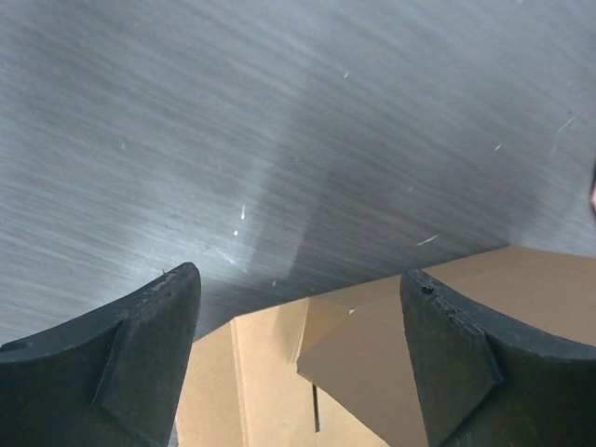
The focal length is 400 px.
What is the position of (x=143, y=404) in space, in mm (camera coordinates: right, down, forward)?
(-38, 44, 98)

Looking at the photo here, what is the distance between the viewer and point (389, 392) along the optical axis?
205mm

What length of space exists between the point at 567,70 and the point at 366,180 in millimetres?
270

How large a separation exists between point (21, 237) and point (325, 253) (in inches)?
9.01

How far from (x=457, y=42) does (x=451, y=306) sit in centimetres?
34.8

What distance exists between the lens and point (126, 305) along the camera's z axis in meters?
0.102

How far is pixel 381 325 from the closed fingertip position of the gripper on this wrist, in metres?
0.119

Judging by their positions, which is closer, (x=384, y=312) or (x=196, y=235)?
(x=384, y=312)

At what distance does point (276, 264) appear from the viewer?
13.49 inches

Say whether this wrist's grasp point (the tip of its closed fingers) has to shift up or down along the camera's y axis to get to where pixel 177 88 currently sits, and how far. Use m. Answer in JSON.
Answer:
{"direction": "up", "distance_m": 0.117}

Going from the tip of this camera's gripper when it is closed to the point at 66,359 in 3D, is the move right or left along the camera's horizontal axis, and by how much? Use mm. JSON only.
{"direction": "left", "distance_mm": 39}

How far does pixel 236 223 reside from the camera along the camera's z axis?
0.325m

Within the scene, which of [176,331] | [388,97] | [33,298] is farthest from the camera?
[388,97]

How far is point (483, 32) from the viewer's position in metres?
0.379

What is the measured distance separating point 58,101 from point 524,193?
0.439 meters

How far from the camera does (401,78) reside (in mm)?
356

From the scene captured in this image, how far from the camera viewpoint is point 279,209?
33.6 cm

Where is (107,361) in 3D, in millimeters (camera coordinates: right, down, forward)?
(-38, 28, 80)

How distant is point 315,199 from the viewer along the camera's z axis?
0.346m

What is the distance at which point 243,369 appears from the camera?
0.301 m

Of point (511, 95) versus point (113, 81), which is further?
point (511, 95)

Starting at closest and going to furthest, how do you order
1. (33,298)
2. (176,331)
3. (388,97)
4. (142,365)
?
(142,365) → (176,331) → (33,298) → (388,97)

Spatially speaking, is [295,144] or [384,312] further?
[295,144]

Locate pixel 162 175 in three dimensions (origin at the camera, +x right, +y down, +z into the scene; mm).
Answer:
(-100, -36, 300)

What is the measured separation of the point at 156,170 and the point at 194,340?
5.43 inches

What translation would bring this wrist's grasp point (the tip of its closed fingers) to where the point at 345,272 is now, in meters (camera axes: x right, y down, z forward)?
(0.043, 0.026, 0.218)

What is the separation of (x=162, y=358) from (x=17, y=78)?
0.246m
